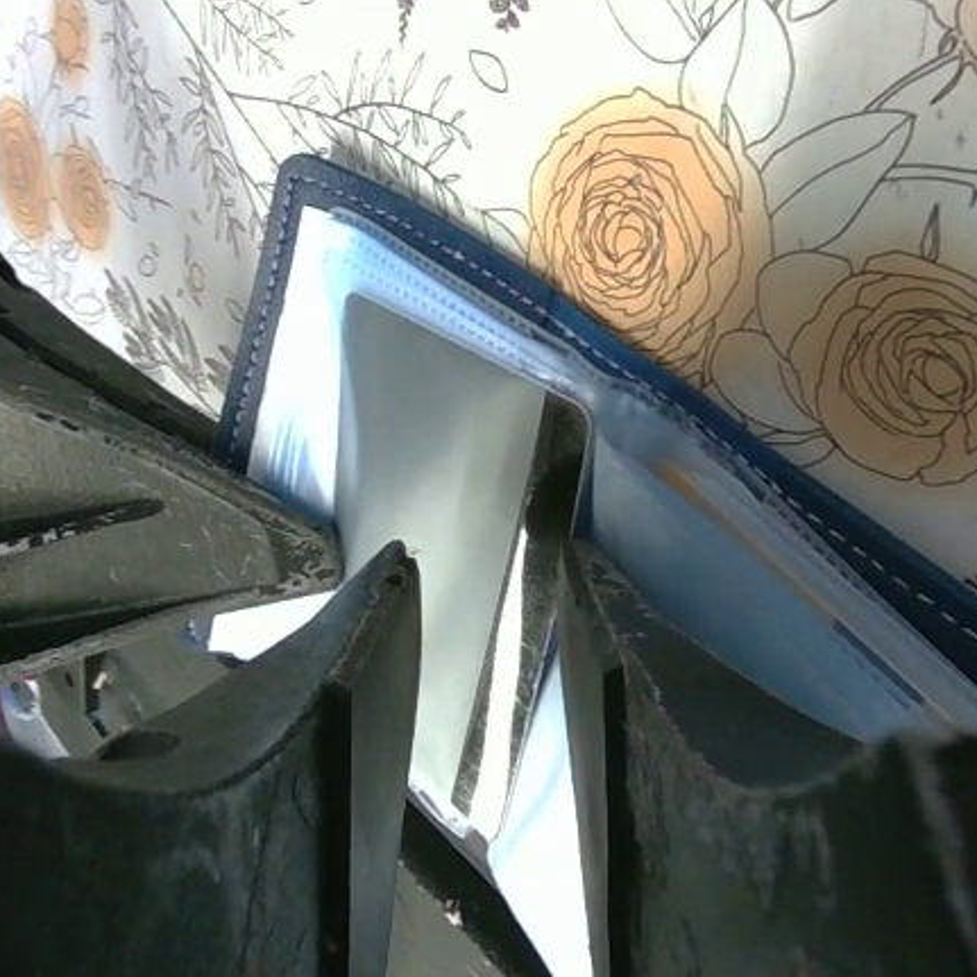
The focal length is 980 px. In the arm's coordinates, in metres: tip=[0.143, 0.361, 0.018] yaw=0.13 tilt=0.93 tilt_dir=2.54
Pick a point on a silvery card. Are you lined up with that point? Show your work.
Silvery card: at (465, 479)
Where the gripper would land, going straight down: (511, 555)
Gap right in the image ≈ -0.009 m
Gap up in the image ≈ 0.010 m
Image right, in the arm's axes = (cos(yaw), sin(yaw)) = (cos(0.13), sin(0.13)) = (0.992, 0.130)
Image up, in the arm's axes = (-sin(yaw), cos(yaw)) = (-0.130, 0.992)
Move = gap right × image right + gap up × image up = -0.009 × (0.992, 0.130) + 0.010 × (-0.130, 0.992) = (-0.010, 0.009) m
Goal = tip + move = (0.143, 0.361) + (-0.010, 0.009) = (0.133, 0.370) m
Length of the move = √((-0.010)² + 0.009²) = 0.013 m
Lined up (within 0.02 m)? 0.013 < 0.02, so yes
